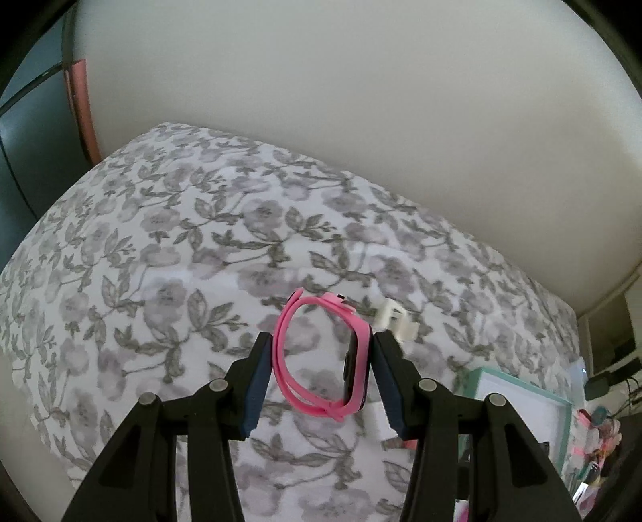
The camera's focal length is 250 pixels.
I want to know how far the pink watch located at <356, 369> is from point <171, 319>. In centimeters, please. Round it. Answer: roughly 24 cm
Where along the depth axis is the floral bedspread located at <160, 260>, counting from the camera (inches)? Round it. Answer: Around 11 in.
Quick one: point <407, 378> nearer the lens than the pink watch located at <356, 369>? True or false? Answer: true
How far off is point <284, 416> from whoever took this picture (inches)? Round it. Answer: Estimated at 9 in.
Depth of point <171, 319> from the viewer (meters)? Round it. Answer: Somewhere near 0.25 m.
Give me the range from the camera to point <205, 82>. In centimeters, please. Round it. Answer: Close to 43 cm.
